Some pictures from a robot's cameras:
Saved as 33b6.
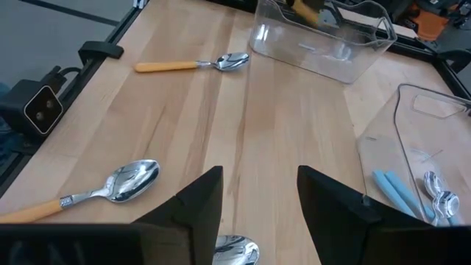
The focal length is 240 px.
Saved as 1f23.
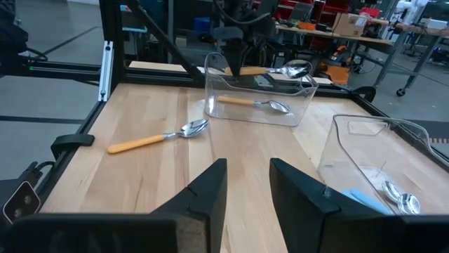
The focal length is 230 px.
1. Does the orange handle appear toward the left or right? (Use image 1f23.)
Left
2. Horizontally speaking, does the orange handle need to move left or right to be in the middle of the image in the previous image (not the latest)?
Right
